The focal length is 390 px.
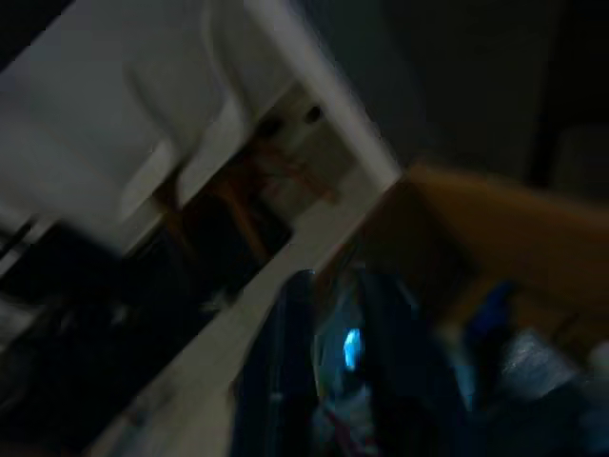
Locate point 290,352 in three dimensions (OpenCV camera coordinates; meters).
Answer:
(-0.002, 0.025, 0.074)

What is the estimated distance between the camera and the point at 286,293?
9.2cm

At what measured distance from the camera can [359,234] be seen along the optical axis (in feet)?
1.27

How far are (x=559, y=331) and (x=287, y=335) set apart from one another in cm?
41.3

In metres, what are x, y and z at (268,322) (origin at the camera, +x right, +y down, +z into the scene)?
(-0.007, 0.022, 0.084)

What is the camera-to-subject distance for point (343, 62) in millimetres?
650

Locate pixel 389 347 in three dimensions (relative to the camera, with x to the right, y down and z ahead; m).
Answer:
(0.018, 0.025, 0.075)

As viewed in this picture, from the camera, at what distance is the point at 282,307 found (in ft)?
0.28

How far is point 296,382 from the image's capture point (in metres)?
0.07

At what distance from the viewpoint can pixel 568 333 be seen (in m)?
0.38

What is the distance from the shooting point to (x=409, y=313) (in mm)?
86

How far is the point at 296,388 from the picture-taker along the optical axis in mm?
68

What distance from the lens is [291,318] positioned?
84 millimetres
